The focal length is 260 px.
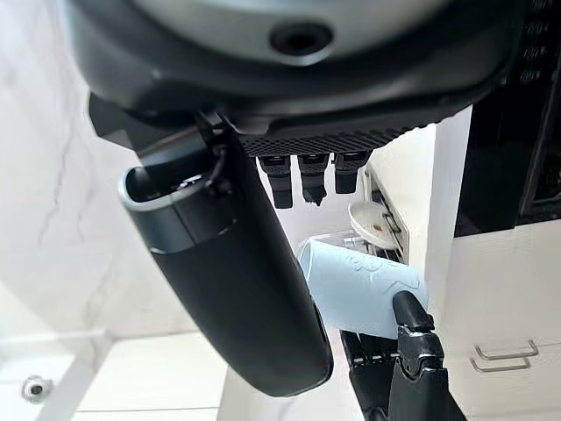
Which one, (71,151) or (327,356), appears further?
(71,151)

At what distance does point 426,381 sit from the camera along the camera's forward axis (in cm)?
19.0

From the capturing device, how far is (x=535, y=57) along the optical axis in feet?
1.040

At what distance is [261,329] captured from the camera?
84 millimetres

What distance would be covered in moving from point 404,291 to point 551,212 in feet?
1.336

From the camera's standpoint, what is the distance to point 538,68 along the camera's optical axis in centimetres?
32.3

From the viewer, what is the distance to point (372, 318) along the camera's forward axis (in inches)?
9.26

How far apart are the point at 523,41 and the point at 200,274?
0.450 m

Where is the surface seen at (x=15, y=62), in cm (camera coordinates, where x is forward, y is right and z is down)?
(82.1, -82.7, -48.7)

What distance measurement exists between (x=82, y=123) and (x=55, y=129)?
0.109 meters

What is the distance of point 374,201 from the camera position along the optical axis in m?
0.795

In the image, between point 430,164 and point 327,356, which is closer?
point 327,356

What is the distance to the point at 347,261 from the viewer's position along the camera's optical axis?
0.822 feet

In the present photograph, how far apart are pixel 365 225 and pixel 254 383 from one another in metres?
0.673

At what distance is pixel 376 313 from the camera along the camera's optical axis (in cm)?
23.4

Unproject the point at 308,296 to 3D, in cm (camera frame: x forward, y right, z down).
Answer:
(9.6, 1.1, 2.8)

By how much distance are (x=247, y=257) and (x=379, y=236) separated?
0.681 meters

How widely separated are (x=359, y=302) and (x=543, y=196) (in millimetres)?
414

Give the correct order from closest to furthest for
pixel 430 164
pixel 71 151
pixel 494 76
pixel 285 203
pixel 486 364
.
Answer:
pixel 494 76
pixel 285 203
pixel 430 164
pixel 486 364
pixel 71 151

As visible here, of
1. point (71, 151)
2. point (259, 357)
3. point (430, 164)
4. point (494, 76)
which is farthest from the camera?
point (71, 151)

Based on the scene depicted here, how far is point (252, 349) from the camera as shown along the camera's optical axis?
3.47 inches

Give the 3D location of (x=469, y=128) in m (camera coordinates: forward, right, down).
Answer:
(0.355, 0.255, -0.120)

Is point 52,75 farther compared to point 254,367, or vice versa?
point 52,75
